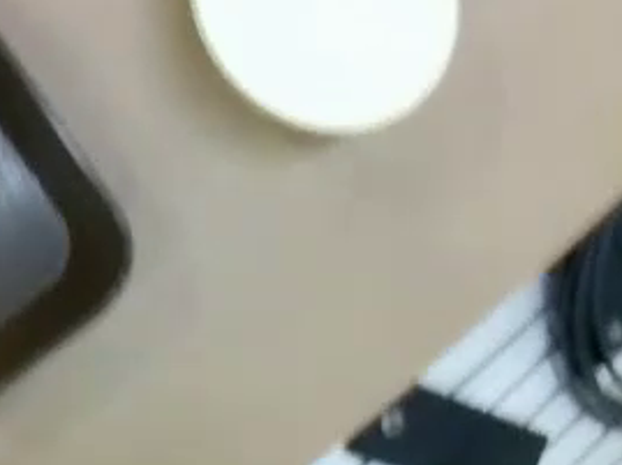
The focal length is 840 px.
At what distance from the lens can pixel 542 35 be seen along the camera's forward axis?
0.403 meters

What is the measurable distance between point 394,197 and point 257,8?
11.0 cm

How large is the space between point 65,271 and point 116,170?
1.90 inches

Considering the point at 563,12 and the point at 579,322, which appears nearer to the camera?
the point at 563,12

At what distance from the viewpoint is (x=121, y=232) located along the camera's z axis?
1.051 feet

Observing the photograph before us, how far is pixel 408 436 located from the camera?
51.6 centimetres

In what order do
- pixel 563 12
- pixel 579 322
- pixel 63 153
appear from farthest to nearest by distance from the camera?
pixel 579 322 > pixel 563 12 > pixel 63 153

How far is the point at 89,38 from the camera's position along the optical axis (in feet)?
1.106

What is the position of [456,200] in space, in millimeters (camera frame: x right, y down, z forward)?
(69, -16, 392)

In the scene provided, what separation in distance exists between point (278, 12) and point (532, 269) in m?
0.176

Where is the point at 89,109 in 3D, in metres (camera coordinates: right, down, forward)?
(-0.091, -0.052, 0.338)

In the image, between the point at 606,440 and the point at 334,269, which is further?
the point at 606,440

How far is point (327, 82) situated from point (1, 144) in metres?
0.134

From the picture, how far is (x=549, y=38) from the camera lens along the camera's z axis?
40.5 cm

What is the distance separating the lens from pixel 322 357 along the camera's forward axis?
1.227 ft

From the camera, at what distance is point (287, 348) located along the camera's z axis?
1.215 feet

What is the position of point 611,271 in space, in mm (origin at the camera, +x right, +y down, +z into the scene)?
(214, 23, 571)

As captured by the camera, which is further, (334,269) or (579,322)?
(579,322)

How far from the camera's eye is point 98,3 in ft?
1.112

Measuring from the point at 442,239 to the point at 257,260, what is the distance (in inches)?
3.47

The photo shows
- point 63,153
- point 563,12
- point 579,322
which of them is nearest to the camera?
point 63,153

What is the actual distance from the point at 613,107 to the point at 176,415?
0.881 ft

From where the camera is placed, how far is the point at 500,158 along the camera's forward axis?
39.8 centimetres
